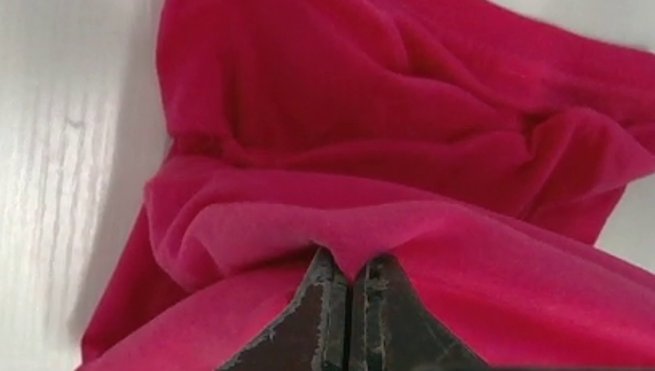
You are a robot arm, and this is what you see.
Input: Which is nearer in depth, the surface at x=514, y=89 or the surface at x=132, y=161?
Output: The surface at x=132, y=161.
Input: The surface at x=639, y=196: how much farther than the surface at x=363, y=89? Measure in centimetres.
Output: Around 11 centimetres.
Input: Estimate how far from the lens the surface at x=421, y=143 is. Measure in centimetres.
Output: Around 29 centimetres.
Input: Where along the depth axis is the surface at x=459, y=240, counting from the camera? Measure in centimetres.
Output: Around 15 centimetres.
